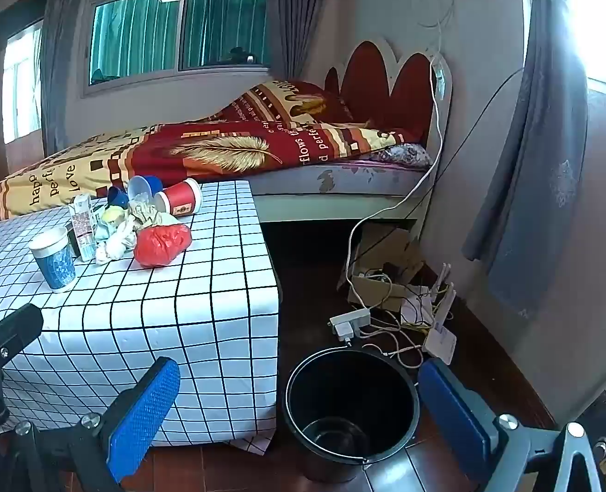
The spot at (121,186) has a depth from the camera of seventy centimetres.
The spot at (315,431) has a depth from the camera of fifty-seven centimetres.
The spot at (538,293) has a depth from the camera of forty-eight centimetres.
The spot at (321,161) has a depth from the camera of eighty-eight centimetres.
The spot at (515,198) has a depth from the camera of fifty-four centimetres.
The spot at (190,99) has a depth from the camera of one hundred eighty-seven centimetres.
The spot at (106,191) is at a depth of seventy centimetres.
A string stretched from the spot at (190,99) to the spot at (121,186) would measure one hundred fifty-four centimetres.
